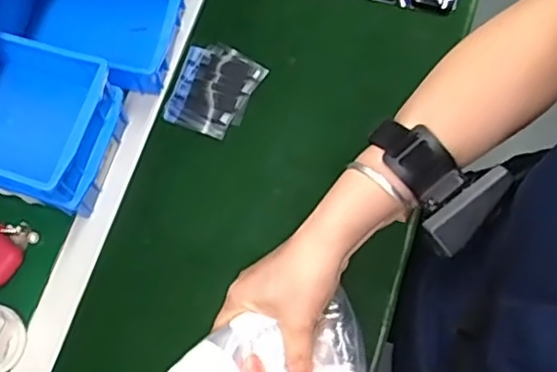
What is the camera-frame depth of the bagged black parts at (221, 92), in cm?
70.9
